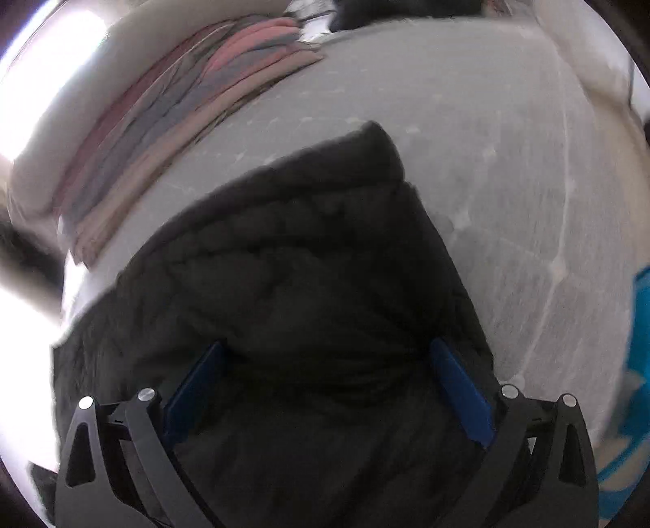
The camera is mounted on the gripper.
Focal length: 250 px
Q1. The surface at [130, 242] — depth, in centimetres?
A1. approximately 39.6 centimetres

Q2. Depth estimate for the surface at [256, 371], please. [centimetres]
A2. approximately 12.2 centimetres

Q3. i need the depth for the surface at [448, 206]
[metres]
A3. approximately 0.160 metres

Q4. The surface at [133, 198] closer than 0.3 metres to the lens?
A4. no

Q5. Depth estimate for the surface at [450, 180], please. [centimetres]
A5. approximately 16.9 centimetres

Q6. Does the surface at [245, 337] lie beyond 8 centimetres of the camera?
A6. yes

